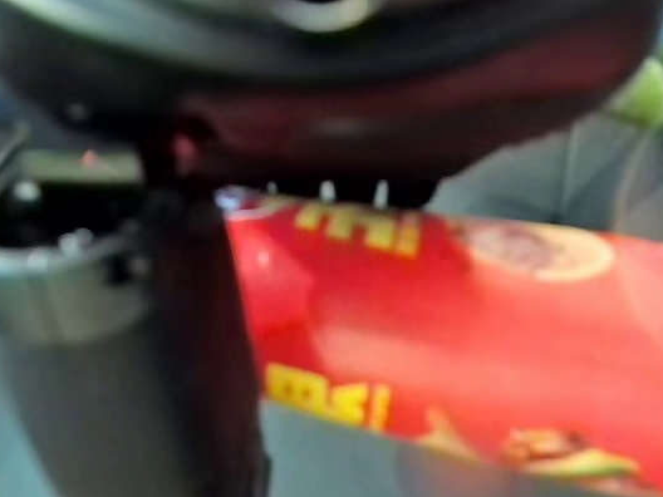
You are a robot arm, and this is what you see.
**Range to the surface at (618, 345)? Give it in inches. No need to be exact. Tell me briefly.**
Roughly 3 in.

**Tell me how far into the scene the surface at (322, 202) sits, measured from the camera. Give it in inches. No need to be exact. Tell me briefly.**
3 in from the camera.

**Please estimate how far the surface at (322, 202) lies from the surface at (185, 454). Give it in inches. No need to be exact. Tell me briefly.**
Estimated: 2 in.

